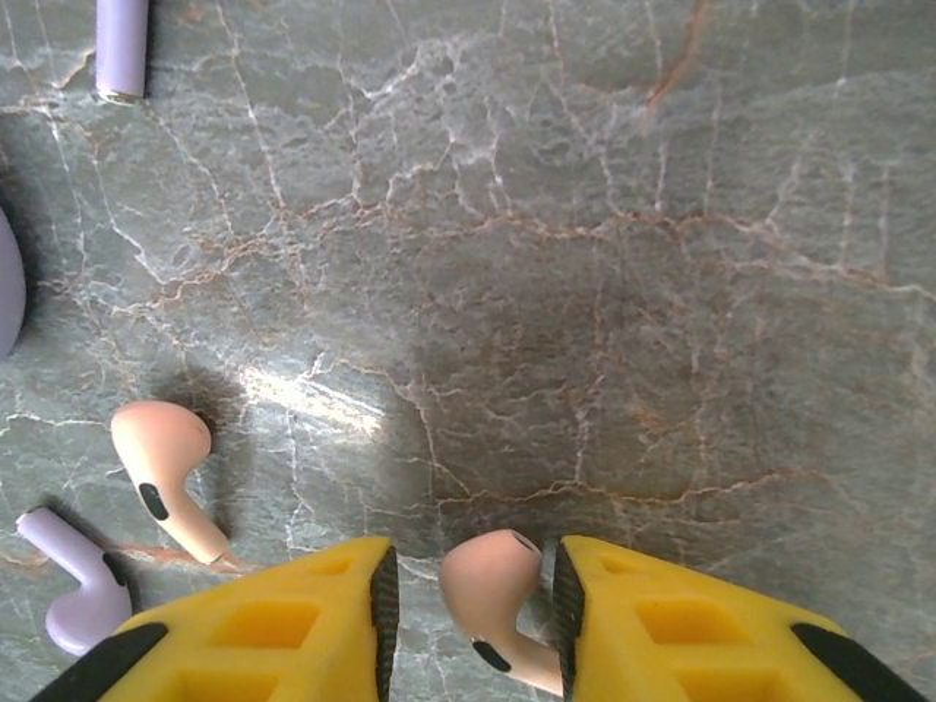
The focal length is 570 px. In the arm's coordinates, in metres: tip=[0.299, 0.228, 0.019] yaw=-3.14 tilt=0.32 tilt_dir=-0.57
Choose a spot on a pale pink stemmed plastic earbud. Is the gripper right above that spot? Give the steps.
Pale pink stemmed plastic earbud: pixel (490, 600)
Going straight down, the gripper lands at: (476, 561)
Error right in the picture: about 0.005 m
Error up in the picture: about -0.002 m
Picture right, in the arm's axes = (cos(yaw), sin(yaw)) = (cos(-3.14), sin(-3.14)) = (-1.000, -0.002)
Picture up, in the arm's axes = (-sin(yaw), cos(yaw)) = (0.002, -1.000)
Move = error right * picture right + error up * picture up = 0.005 * (-1.000, -0.002) + (-0.002) * (0.002, -1.000) = (-0.005, 0.002) m
New position = tip + move = (0.299, 0.228) + (-0.005, 0.002) = (0.294, 0.230) m
Length of the move = sqrt((-0.005)^2 + 0.002^2) = 0.005 m
Lined up (within 0.02 m)? 0.005 < 0.02, so yes
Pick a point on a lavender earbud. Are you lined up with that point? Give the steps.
Lavender earbud: pixel (94, 603)
Going straight down, the gripper lands at: (476, 561)
Error right in the picture: about -0.076 m
Error up in the picture: about -0.021 m
Picture right, in the arm's axes = (cos(yaw), sin(yaw)) = (cos(-3.14), sin(-3.14)) = (-1.000, -0.002)
Picture up, in the arm's axes = (-sin(yaw), cos(yaw)) = (0.002, -1.000)
Move = error right * picture right + error up * picture up = -0.076 * (-1.000, -0.002) + (-0.021) * (0.002, -1.000) = (0.076, 0.021) m
New position = tip + move = (0.299, 0.228) + (0.076, 0.021) = (0.375, 0.249) m
Length of the move = sqrt(0.076^2 + 0.021^2) = 0.079 m
Lined up (within 0.02 m)? 0.079 >= 0.02, so no
